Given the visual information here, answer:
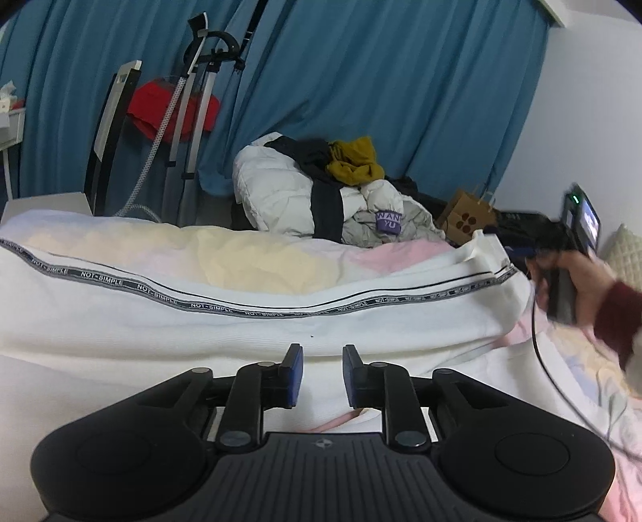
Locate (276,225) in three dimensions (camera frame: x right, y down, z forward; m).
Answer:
(-0.156, -0.169, 0.935)

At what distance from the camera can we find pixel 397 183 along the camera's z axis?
1.348m

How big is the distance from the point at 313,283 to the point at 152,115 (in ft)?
3.725

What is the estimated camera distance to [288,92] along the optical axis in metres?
1.234

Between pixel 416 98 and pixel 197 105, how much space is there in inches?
43.28

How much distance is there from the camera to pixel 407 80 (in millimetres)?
1310

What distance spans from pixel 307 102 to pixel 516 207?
1414mm

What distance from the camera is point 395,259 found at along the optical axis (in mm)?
594

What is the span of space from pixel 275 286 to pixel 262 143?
1096mm

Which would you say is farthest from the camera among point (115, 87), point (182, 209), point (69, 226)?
point (182, 209)

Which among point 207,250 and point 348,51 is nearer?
point 207,250

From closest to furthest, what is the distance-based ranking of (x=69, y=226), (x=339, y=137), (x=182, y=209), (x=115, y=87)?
(x=69, y=226), (x=115, y=87), (x=182, y=209), (x=339, y=137)

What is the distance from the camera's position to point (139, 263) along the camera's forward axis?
326 millimetres

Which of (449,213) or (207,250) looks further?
(449,213)

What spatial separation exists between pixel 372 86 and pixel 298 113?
0.408 meters

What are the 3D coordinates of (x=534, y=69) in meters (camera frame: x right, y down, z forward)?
(1.407, -1.423, 1.313)

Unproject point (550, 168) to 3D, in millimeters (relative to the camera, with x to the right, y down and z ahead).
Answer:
(1385, -689, 1409)

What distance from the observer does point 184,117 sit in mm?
1058

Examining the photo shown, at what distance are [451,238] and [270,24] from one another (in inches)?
57.66

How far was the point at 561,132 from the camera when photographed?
1.304 m

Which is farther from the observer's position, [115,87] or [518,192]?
[518,192]

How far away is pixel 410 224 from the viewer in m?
1.145

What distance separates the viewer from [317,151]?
1191mm
